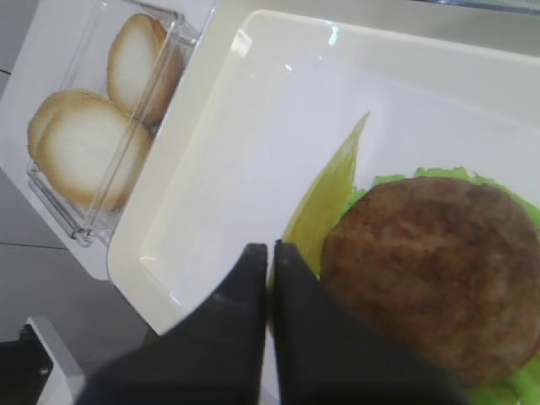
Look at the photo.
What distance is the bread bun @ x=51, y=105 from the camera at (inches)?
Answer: 14.1
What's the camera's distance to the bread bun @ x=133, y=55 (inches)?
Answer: 14.1
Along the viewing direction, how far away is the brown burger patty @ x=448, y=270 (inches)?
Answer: 6.5
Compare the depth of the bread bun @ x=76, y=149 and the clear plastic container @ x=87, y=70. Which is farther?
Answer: clear plastic container
